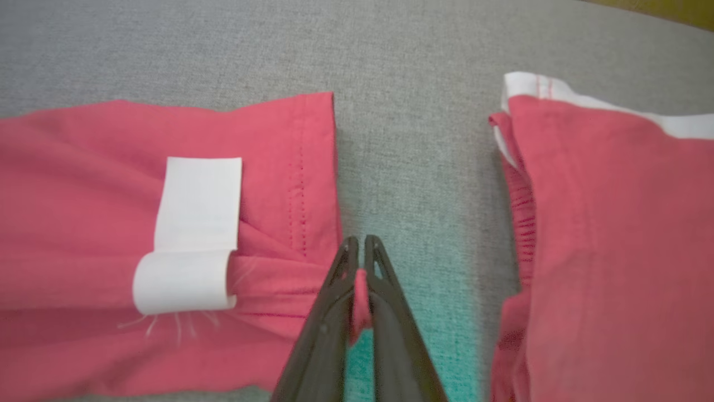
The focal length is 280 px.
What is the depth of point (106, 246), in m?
0.092
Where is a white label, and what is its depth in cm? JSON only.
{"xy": [195, 223], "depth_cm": 9.1}
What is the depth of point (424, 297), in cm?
10.9
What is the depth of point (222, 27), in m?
0.156
